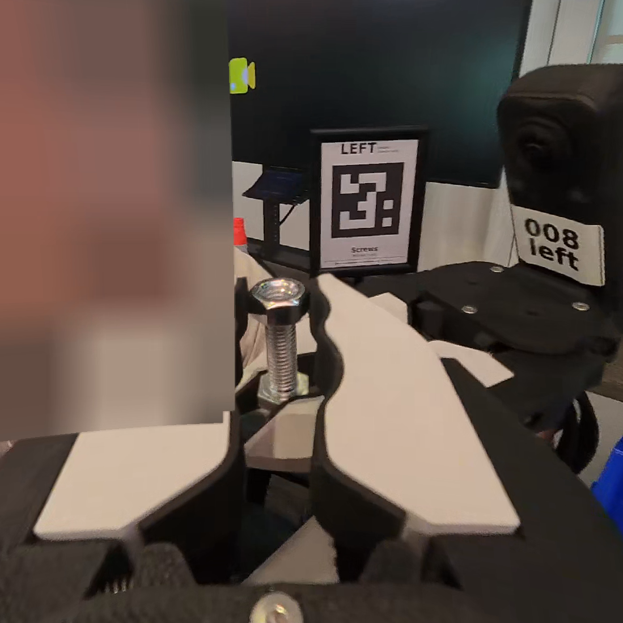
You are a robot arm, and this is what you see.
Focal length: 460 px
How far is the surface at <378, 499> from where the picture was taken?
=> 69 millimetres
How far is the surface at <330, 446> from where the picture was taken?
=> 76 millimetres
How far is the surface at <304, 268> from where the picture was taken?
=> 2118 millimetres
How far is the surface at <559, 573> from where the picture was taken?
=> 61 millimetres
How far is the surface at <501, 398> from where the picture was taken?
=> 146 millimetres
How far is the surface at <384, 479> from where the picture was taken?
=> 72 millimetres
